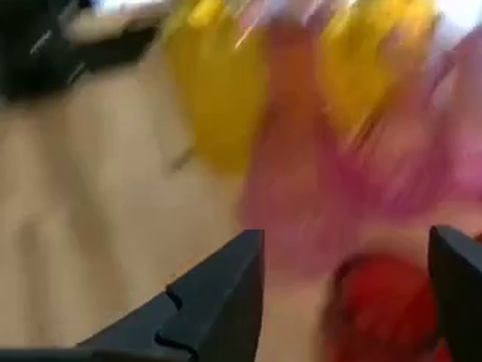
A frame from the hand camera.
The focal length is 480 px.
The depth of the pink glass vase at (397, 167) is 252 mm.
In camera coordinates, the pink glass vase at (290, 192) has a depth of 236 mm.
